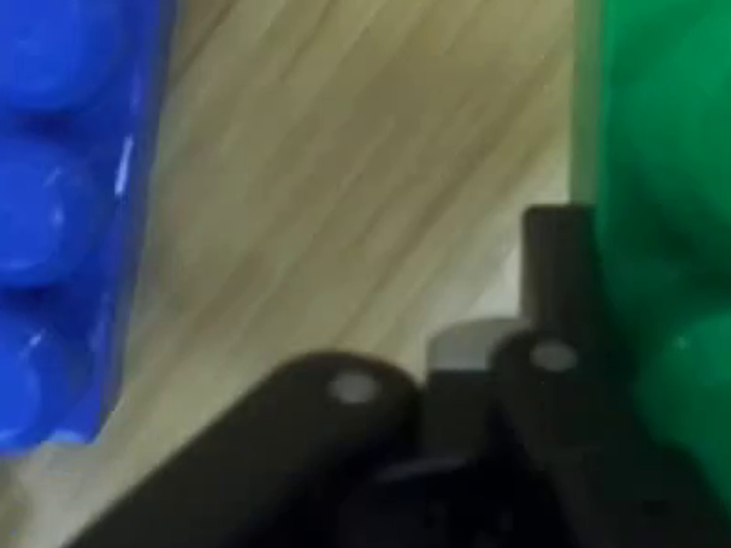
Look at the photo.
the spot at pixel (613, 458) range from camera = 104 mm.
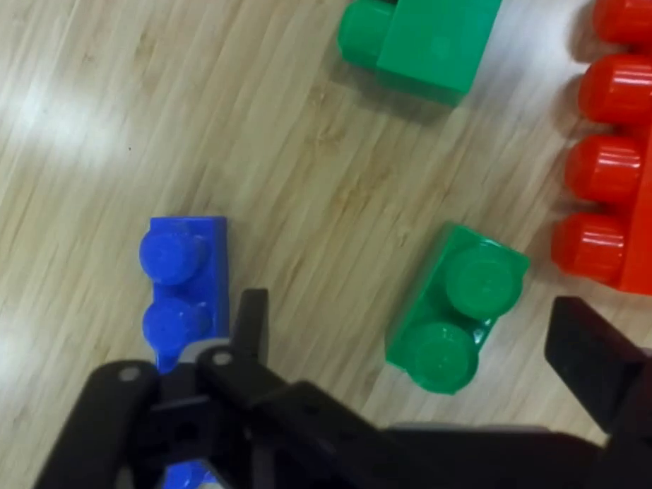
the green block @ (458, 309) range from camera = 190 mm.
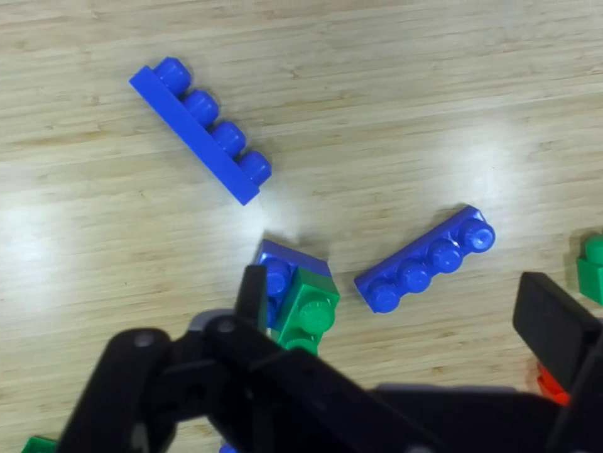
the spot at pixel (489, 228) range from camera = 382 mm.
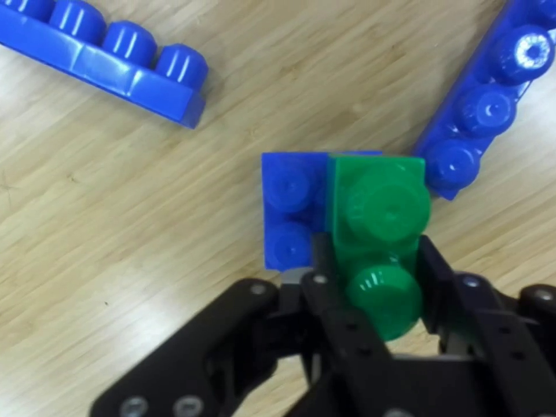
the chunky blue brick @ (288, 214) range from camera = 212 mm.
